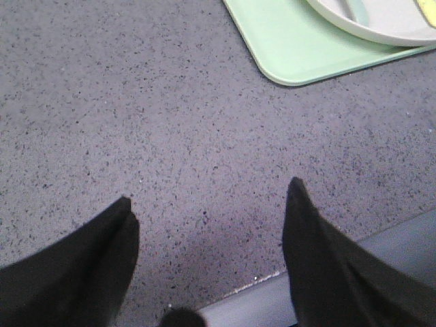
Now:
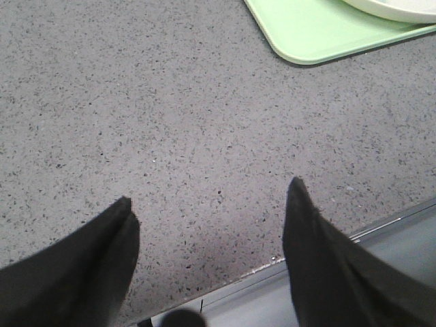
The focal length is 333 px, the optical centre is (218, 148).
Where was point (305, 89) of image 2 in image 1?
[290, 109]
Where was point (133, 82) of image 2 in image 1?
[121, 100]
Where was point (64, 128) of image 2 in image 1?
[50, 147]
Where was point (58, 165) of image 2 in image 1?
[45, 185]
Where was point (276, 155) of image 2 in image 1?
[261, 176]
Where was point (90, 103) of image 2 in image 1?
[77, 122]
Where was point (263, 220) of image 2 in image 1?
[247, 240]
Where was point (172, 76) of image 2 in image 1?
[159, 95]
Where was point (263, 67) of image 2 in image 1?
[250, 86]
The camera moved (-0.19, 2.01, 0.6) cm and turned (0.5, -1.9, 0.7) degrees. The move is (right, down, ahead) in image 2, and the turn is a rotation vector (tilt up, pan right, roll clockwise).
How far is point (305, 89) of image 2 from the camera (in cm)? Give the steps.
Match in image 1: (290, 109)
Lens distortion: small
With the camera's turn undone = (290, 109) rotated by (-0.5, 1.9, -0.7) degrees = (301, 111)
Shift in y = 111 - 89 = 22 px
Pixels from centre = 111 - 148 = -37 px
Depth = (focal length × move down - pixels from centre × move ahead) / shift = (333 × 2.01 - (-37) × 0.6) / 22 = (669.33 - (-22.2)) / 22 = 691.53 / 22 = 31.4 cm
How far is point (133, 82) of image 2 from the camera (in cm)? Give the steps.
Match in image 1: (121, 100)
Lens distortion: small
With the camera's turn undone = (121, 100) rotated by (-0.5, 1.9, -0.7) degrees = (132, 104)
Shift in y = 104 - 82 = 22 px
Pixels from centre = 104 - 148 = -44 px
Depth = (focal length × move down - pixels from centre × move ahead) / shift = (333 × 2.01 - (-44) × 0.6) / 22 = (669.33 - (-26.4)) / 22 = 695.73 / 22 = 31.6 cm
